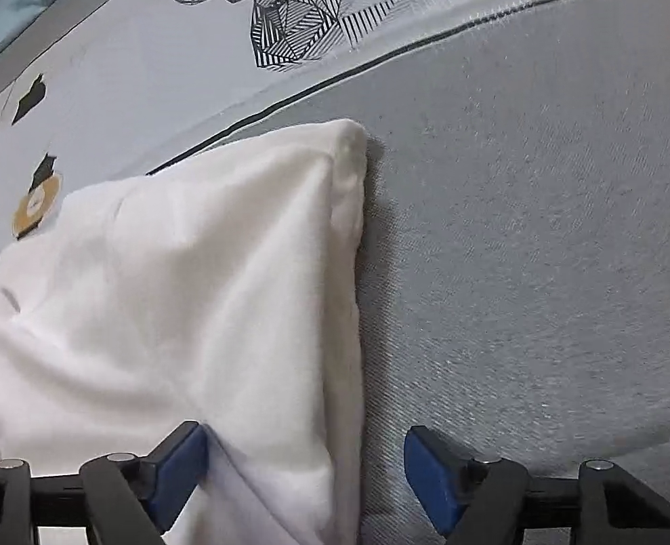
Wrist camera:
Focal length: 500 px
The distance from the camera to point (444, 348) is 6.7 inches.
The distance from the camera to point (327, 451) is 5.3 inches.
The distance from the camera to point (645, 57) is 7.0 inches.
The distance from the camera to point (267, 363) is 5.6 inches.
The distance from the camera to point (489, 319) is 6.6 inches.
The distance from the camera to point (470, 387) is 6.3 inches.
